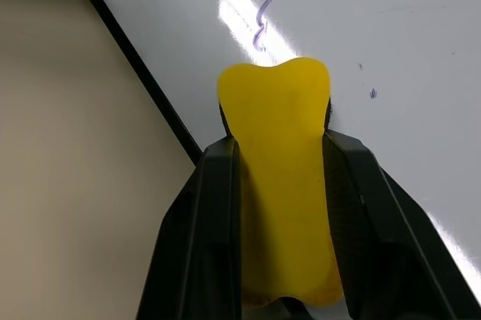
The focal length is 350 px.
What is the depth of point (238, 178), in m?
0.08
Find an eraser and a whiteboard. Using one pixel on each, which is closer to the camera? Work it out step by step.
Eraser: at (281, 168), depth ≈ 9.4 cm
Whiteboard: at (392, 10), depth ≈ 12.1 cm
Depths: 9.4 < 12.1
Closer to the camera: eraser
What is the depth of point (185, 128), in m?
0.13
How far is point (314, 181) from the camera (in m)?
0.09
